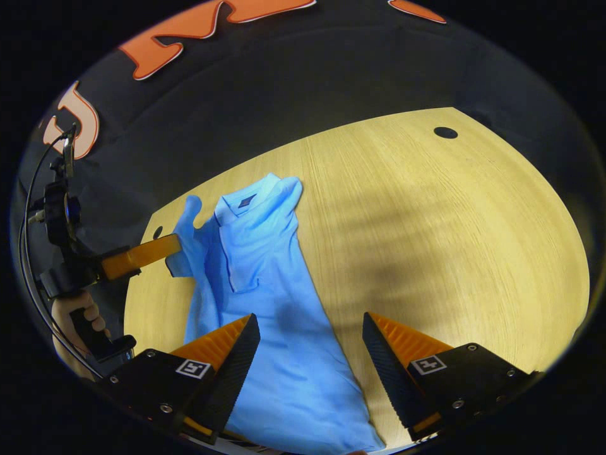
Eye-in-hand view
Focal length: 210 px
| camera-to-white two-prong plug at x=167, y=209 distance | White two-prong plug not found |
